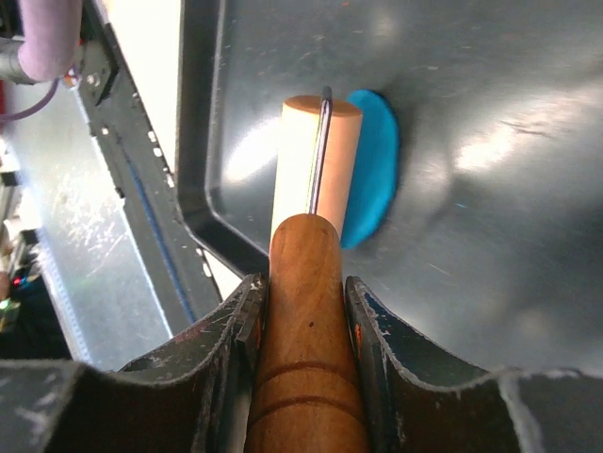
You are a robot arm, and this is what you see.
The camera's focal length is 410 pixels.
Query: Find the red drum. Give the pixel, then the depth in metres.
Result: I'd need a view that shows the red drum, and this one doesn't.
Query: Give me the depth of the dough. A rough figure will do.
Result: Looks like 0.23 meters.
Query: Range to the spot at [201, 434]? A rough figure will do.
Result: 0.07 meters or so.
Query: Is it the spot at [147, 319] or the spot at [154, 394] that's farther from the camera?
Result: The spot at [147, 319] is more distant.
